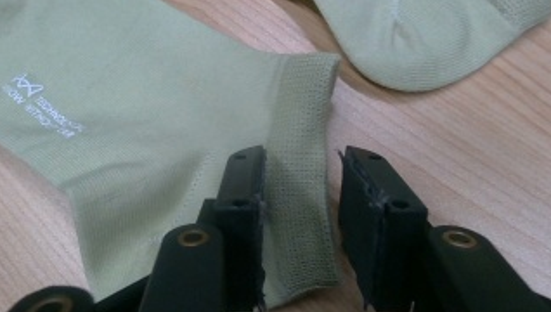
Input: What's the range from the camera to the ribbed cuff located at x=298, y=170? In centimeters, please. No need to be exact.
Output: 10 cm.
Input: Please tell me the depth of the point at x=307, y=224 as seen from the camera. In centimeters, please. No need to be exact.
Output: 9 cm.
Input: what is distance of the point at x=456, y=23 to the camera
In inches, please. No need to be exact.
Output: 5 in.
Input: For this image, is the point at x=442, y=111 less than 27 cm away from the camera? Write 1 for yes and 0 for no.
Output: 1
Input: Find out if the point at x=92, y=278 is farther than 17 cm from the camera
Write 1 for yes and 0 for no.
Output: 0
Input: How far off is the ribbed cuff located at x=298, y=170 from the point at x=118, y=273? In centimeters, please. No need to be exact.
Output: 5 cm.
